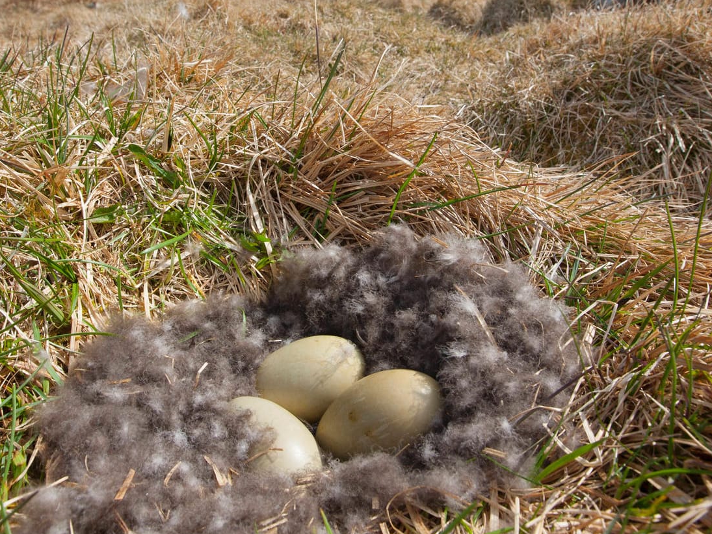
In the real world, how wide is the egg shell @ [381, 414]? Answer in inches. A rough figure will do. 2 inches
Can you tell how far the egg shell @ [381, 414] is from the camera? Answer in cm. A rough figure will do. 37 centimetres
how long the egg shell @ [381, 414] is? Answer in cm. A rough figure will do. 8 centimetres
